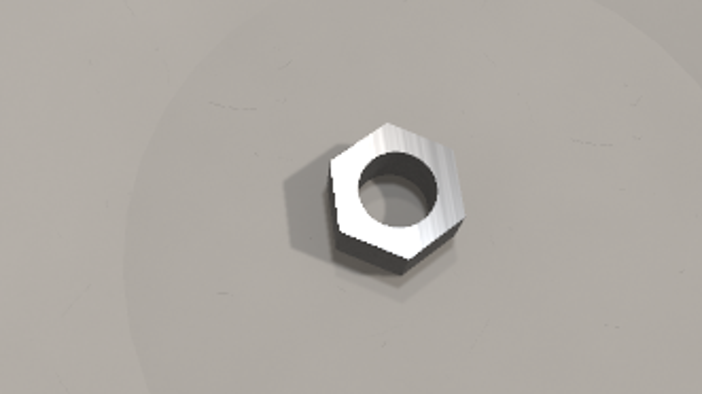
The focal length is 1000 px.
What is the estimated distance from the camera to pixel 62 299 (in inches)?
7.93

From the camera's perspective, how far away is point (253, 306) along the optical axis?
8.17 inches

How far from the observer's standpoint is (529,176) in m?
0.221

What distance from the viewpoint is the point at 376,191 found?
21.8cm
